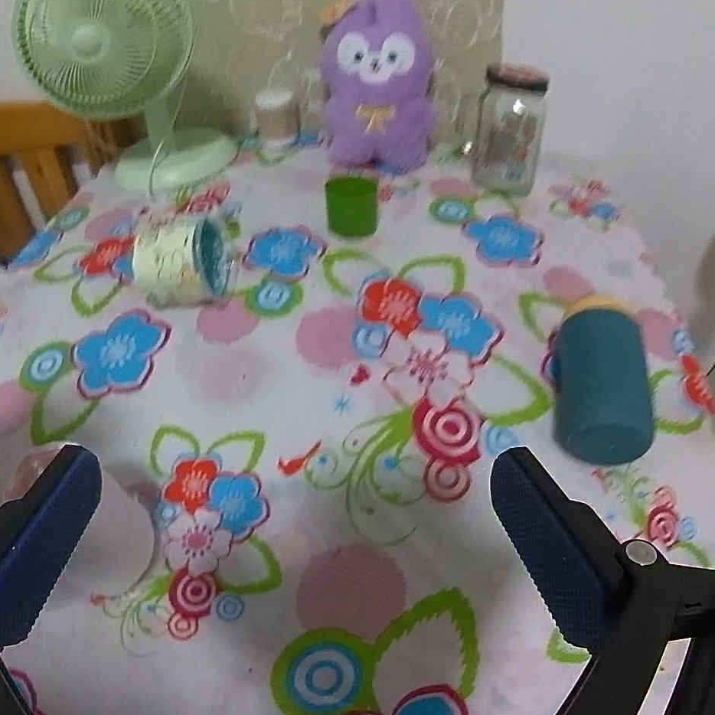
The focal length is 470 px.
### Pushing it toward the image centre, which direction does the green fan go: left or right?
Right.

### In a photo editor, should I drag the green cup left or right to bring it horizontally closer to the green fan?
Left.

